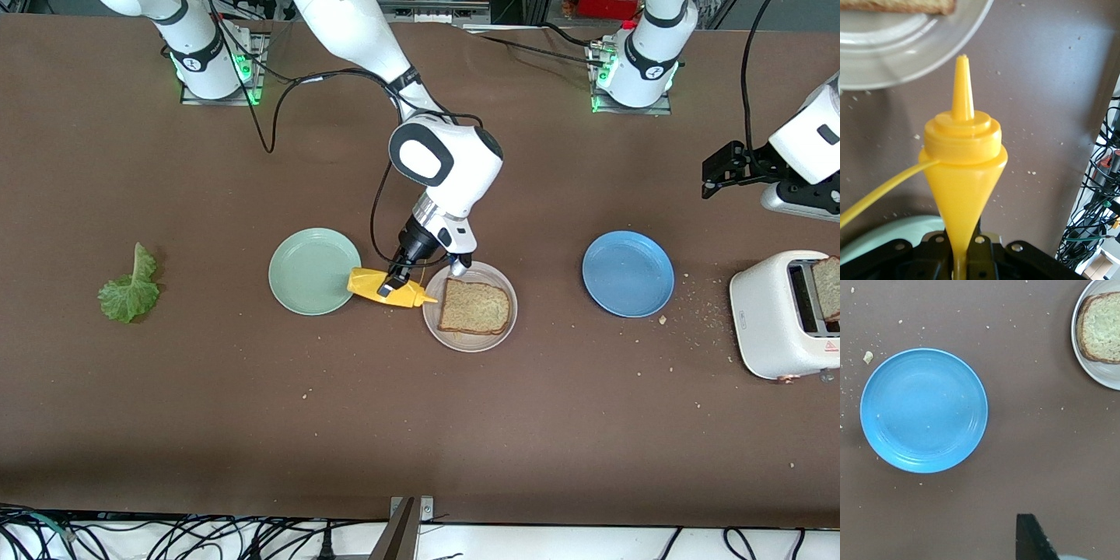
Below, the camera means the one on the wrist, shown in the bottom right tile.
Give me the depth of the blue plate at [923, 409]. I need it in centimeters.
~56.9 centimeters

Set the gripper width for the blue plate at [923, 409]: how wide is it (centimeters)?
~20.0 centimeters

